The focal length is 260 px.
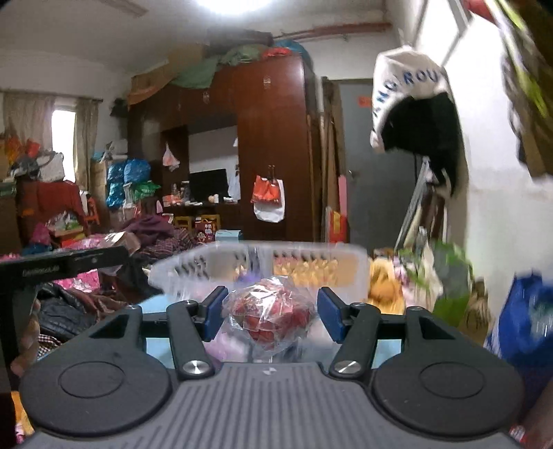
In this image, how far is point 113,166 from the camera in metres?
2.940

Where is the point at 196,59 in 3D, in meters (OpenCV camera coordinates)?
(-0.955, -2.125, 2.599)

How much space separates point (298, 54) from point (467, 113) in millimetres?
1979

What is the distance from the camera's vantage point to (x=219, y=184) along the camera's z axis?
3092 millimetres

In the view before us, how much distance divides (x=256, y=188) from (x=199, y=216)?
859mm

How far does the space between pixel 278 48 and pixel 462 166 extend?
7.391 ft

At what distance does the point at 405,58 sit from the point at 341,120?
153.9 centimetres

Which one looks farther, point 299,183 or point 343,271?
point 299,183

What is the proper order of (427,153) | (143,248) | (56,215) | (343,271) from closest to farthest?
(343,271)
(427,153)
(143,248)
(56,215)

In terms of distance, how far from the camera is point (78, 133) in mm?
2729

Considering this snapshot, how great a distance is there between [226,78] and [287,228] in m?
1.830

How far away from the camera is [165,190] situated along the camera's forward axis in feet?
10.337

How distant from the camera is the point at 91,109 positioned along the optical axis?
2.835 m

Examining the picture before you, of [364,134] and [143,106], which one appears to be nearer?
[364,134]

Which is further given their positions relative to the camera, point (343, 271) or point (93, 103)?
point (93, 103)

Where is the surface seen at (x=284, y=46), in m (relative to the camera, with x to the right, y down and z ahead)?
(0.129, -2.080, 2.375)

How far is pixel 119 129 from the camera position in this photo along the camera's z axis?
3326mm

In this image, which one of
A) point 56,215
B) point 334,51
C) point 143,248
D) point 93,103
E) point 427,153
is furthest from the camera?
point 93,103

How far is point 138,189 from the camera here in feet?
9.521

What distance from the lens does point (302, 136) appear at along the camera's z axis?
237.8 cm

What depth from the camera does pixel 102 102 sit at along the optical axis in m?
2.979

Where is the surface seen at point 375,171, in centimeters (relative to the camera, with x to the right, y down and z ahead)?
(105.9, -60.8, 250.0)

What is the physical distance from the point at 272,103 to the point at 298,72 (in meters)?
0.432
